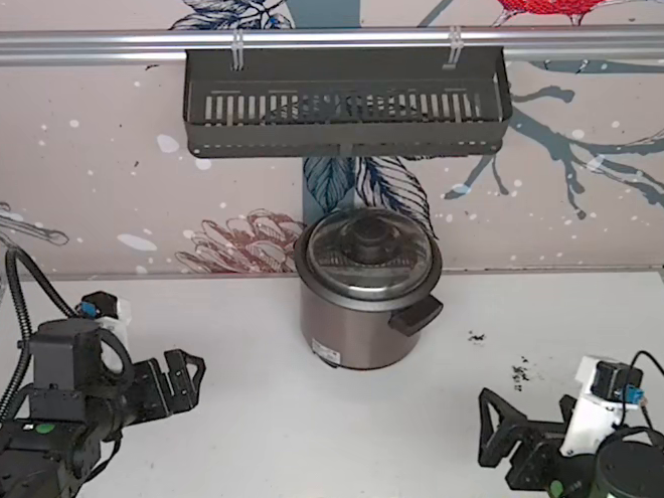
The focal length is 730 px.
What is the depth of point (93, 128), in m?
1.071
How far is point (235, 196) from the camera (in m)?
1.166
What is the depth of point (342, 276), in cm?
97.7
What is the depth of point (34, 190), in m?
1.159
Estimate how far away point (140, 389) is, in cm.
77.7
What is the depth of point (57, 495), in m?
0.592
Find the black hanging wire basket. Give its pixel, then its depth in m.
(238, 102), 0.958 m
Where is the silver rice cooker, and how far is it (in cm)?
(368, 276), 97.7 cm
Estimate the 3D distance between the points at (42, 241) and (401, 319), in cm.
63.1
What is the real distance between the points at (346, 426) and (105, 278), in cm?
50.8
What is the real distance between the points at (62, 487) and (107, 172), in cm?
66.3
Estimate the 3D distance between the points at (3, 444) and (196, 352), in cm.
52.9
